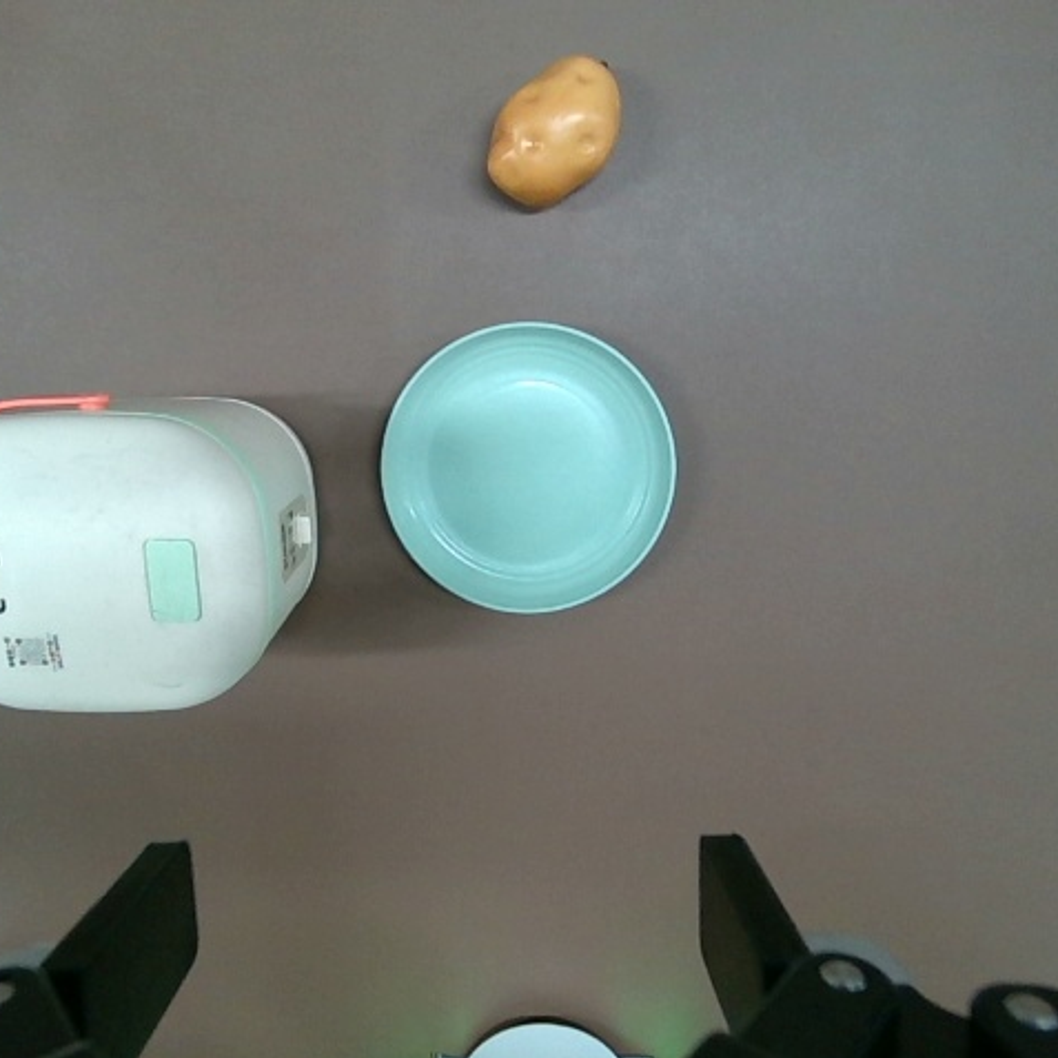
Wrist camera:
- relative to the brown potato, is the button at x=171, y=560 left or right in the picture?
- left
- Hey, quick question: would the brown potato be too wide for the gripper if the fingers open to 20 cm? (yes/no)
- no
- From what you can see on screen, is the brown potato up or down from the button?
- up
